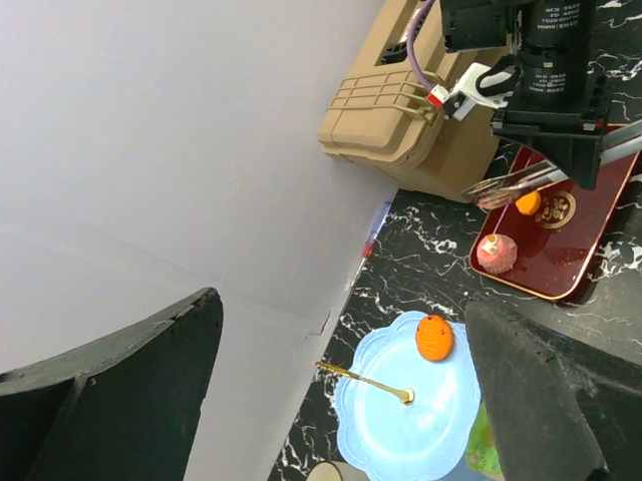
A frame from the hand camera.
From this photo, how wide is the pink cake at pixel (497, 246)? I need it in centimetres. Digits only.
5.3
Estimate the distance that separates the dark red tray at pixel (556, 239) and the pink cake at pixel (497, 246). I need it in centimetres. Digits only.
7.5
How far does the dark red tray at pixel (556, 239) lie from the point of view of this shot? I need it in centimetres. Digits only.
56.6
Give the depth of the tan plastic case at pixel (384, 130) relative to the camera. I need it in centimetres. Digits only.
58.4
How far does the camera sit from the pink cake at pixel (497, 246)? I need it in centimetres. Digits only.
58.5
